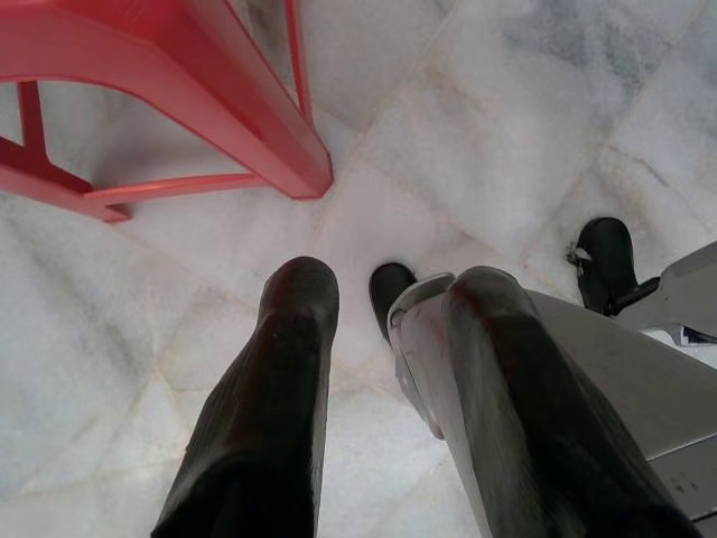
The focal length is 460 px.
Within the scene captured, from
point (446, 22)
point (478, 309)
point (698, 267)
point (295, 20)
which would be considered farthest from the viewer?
point (446, 22)

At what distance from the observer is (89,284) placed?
0.638 meters

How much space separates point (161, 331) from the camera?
25.20 inches

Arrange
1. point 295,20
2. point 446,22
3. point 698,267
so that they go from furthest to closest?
1. point 446,22
2. point 295,20
3. point 698,267

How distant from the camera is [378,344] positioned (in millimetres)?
634

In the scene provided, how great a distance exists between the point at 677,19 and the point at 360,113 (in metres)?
0.439

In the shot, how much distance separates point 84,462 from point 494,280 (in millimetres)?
762

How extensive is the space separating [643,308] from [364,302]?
336 millimetres

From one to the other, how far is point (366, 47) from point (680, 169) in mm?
458

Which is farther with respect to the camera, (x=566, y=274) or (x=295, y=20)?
(x=566, y=274)

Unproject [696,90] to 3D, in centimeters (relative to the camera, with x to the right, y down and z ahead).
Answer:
(45.2, -24.2, 60.4)

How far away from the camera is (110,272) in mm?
636

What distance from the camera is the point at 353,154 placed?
618 mm

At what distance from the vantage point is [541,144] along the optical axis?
2.016ft

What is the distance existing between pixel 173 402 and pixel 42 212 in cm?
32.3

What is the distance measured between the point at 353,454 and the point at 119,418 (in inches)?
13.42

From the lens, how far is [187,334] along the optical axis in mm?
639

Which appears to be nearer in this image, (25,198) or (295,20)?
(295,20)

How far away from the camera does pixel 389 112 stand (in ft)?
2.014

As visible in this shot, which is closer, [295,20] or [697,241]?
[295,20]

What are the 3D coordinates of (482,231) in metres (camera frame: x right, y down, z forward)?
(0.168, -0.053, 0.624)

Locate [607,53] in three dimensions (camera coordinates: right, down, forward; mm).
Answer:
(333, -292, 604)

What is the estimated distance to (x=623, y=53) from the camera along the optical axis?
60.4 centimetres
